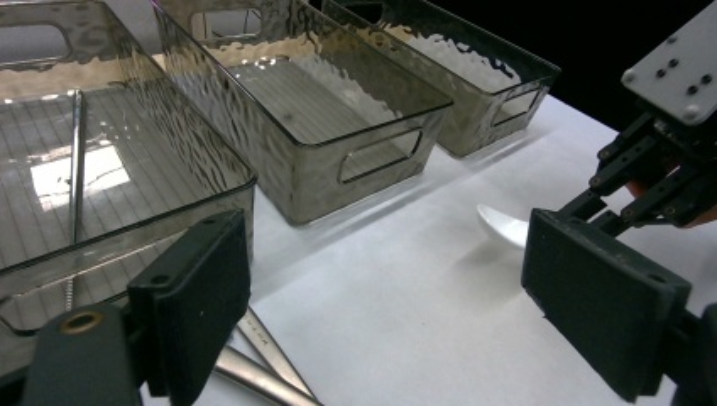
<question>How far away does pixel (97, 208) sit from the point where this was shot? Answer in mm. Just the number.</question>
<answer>251</answer>
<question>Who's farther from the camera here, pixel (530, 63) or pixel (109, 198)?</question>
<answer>pixel (530, 63)</answer>
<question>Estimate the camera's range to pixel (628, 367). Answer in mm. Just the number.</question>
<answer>68</answer>
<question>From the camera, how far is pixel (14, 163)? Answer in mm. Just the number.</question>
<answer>266</answer>
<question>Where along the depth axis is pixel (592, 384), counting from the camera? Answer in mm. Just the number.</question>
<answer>230</answer>
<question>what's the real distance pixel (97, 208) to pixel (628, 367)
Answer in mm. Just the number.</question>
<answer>295</answer>
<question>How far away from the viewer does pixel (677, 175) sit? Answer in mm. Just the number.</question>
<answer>233</answer>
